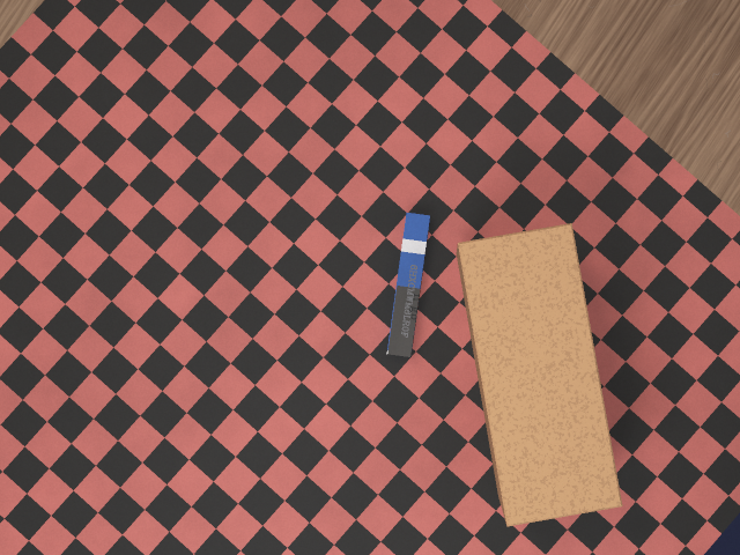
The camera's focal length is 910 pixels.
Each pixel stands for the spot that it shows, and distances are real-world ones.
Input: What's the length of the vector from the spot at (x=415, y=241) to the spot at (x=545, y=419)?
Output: Roughly 12 centimetres
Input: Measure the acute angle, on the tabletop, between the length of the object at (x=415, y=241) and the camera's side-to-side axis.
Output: Roughly 82 deg
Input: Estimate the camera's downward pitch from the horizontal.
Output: Roughly 85 deg
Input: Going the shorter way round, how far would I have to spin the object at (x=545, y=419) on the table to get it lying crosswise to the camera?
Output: Roughly 80 deg
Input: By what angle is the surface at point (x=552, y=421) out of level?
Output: Roughly 0 deg
